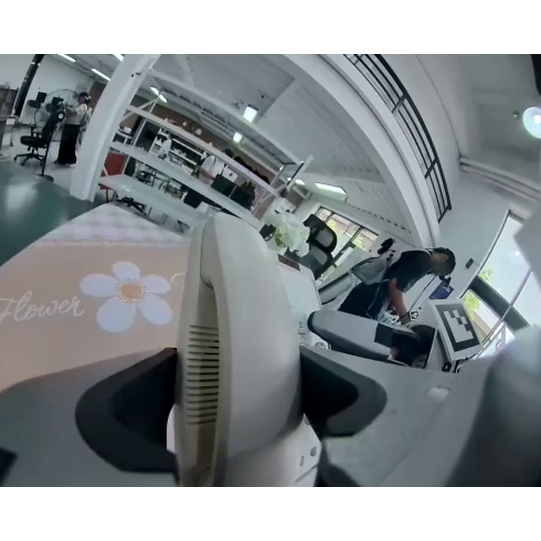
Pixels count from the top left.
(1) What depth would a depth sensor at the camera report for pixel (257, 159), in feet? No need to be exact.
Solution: Approximately 17ft
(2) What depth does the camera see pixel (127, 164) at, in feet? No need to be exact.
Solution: Approximately 5ft
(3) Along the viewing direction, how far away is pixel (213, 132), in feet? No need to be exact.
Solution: Approximately 14ft
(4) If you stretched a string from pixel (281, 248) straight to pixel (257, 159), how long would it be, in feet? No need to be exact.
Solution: Approximately 20ft
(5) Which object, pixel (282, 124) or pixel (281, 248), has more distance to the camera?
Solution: Pixel (282, 124)
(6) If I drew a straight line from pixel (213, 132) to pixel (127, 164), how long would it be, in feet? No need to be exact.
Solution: Approximately 14ft
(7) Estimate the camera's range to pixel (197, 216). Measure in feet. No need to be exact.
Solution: Approximately 6ft
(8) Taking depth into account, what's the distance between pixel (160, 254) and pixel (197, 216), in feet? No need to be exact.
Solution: Approximately 6ft
